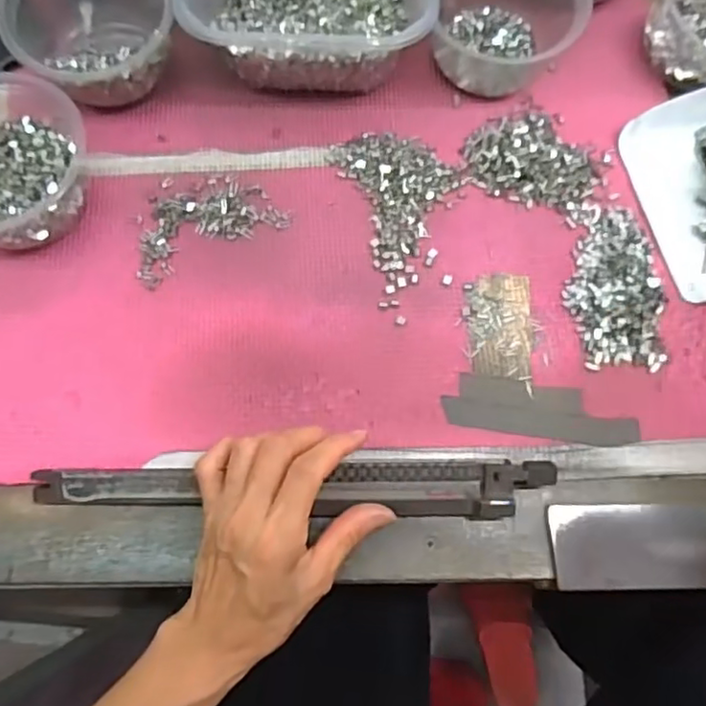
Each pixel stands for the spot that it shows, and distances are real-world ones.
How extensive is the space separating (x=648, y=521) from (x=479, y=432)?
0.11m

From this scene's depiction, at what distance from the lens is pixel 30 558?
0.39m

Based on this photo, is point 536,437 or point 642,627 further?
point 642,627

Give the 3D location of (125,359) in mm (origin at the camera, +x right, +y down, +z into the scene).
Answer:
(-149, 4, 418)

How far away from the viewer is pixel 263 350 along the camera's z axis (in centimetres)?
41.8

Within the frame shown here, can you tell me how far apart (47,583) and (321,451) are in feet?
0.61

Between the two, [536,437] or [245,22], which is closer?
[536,437]

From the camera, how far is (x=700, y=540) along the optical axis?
383 millimetres

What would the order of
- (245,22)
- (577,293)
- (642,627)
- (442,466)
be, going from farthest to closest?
(642,627) → (245,22) → (577,293) → (442,466)

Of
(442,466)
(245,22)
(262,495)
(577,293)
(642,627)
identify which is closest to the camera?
(262,495)

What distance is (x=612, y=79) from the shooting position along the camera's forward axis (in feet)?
1.60

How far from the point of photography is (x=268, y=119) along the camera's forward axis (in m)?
0.48

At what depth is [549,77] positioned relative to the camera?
48.6 cm

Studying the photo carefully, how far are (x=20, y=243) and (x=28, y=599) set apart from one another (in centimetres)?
77.9

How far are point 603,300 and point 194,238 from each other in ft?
0.92

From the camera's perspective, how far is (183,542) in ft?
1.28

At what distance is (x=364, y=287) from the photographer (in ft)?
1.42

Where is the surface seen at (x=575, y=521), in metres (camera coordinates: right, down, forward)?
(0.135, 0.102, 0.387)

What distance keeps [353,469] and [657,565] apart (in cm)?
18.8

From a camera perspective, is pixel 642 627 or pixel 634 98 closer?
pixel 634 98

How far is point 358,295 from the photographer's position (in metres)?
0.43

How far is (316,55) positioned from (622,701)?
1.837 ft

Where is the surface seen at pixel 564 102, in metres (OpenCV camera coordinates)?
(0.159, -0.189, 0.480)
